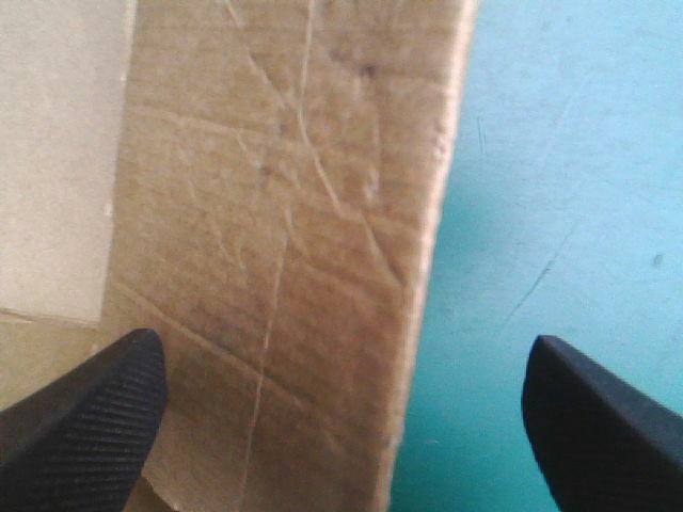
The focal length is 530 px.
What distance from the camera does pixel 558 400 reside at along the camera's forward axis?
105mm

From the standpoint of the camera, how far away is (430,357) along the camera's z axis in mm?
199

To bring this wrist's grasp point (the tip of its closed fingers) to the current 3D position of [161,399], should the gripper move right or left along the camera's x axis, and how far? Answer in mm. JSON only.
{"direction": "left", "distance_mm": 42}

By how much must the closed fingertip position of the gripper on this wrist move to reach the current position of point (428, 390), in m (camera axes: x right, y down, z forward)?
(0.032, 0.029, 0.080)

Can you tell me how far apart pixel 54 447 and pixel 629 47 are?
180 mm

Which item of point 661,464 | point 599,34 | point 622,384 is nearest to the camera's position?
point 661,464

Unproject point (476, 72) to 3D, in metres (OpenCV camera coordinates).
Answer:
(0.044, -0.051, 0.170)

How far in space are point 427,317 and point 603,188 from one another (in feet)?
0.245

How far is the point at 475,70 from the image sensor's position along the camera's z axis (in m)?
0.170

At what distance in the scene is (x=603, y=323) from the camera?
191mm

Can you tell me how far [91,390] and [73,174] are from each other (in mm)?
119

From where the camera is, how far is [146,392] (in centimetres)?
11.1

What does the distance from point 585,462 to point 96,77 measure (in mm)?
176

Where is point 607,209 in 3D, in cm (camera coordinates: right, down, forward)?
(9.0, -0.7, 18.0)

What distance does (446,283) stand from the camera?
191 millimetres

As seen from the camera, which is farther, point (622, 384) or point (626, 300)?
point (626, 300)

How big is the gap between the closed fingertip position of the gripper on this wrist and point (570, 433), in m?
0.048

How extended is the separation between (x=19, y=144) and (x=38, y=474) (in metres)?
0.146

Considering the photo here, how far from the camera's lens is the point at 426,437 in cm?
20.7

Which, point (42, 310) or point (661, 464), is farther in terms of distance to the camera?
point (42, 310)

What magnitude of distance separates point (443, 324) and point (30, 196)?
0.511ft

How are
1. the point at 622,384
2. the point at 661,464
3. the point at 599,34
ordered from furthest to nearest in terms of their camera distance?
the point at 599,34 → the point at 622,384 → the point at 661,464

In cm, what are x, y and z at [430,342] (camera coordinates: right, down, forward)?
(3.4, 4.2, 19.8)

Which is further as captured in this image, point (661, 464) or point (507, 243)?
point (507, 243)

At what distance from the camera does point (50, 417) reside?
81 mm

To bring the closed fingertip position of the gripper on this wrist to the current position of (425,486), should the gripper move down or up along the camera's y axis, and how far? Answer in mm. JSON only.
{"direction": "down", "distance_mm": 70}

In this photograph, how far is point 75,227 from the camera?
191 mm
